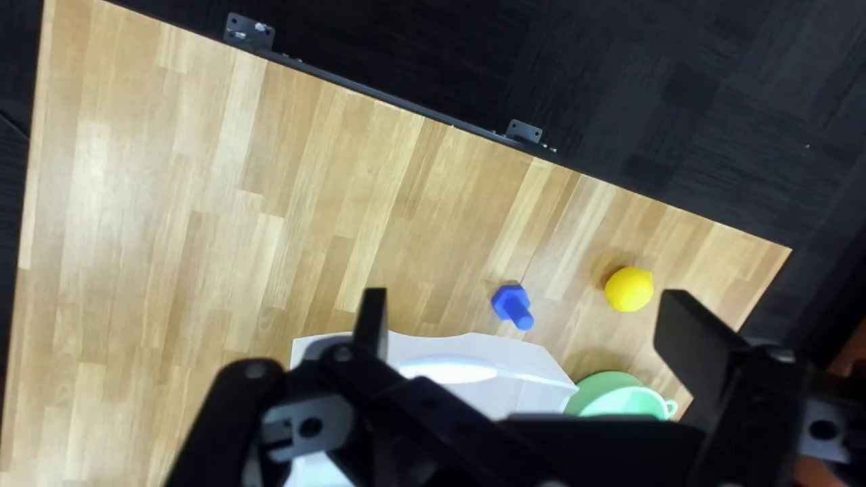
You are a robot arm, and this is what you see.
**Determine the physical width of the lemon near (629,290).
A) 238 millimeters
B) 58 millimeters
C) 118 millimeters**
B) 58 millimeters

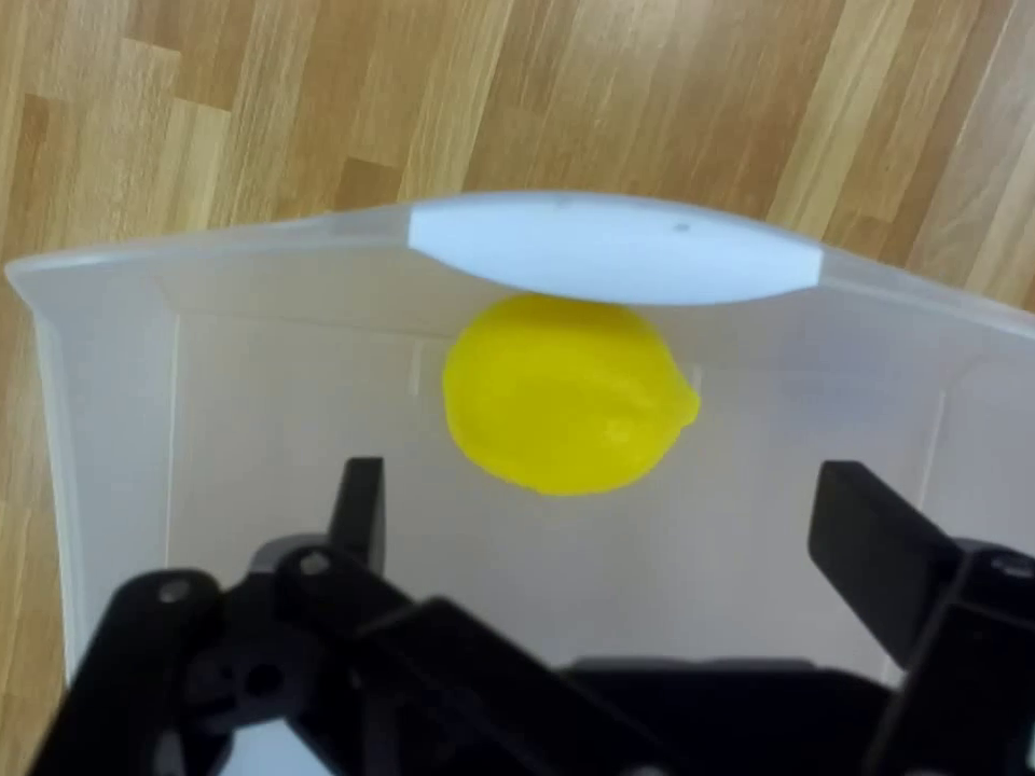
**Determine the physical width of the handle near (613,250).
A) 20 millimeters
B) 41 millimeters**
A) 20 millimeters

